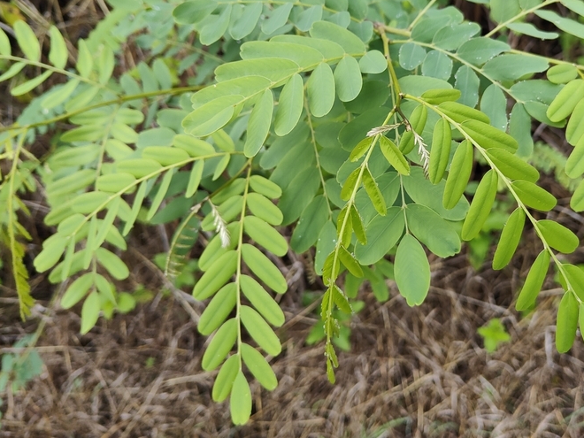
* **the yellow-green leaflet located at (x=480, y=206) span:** 0.03m
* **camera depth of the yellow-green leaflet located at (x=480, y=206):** 0.23m
